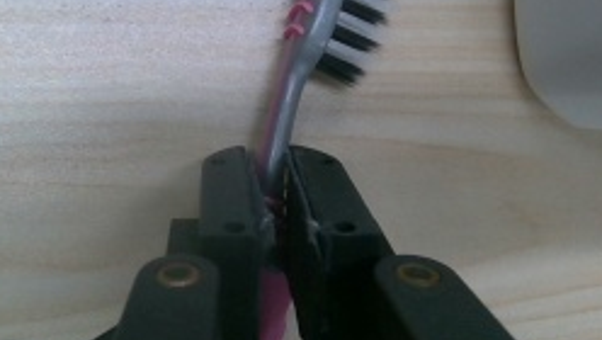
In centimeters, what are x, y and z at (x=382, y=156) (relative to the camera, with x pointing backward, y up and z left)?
(-11.9, 0.3, -1.7)

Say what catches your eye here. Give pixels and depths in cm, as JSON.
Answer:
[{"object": "toothbrush", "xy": [319, 23], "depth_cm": 10.8}]

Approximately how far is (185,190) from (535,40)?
7.8 centimetres

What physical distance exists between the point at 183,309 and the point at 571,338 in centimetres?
10.8

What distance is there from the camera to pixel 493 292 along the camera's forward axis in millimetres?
129

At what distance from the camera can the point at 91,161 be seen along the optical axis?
10.1cm

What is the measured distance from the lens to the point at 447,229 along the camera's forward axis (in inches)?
4.91

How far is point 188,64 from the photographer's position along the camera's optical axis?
0.10m

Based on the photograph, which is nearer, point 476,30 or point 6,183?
point 6,183

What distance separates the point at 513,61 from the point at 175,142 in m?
0.08

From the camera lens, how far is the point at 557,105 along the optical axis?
0.394 ft

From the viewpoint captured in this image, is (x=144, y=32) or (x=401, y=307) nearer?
(x=401, y=307)

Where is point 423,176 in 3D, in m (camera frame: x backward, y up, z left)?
(-0.122, -0.001, -0.026)

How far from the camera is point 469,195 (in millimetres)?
125

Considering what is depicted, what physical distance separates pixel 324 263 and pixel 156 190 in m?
0.04

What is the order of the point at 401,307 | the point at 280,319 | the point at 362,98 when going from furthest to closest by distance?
the point at 362,98, the point at 280,319, the point at 401,307

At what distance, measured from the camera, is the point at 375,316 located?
0.245 ft

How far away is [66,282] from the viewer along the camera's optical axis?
0.10 meters
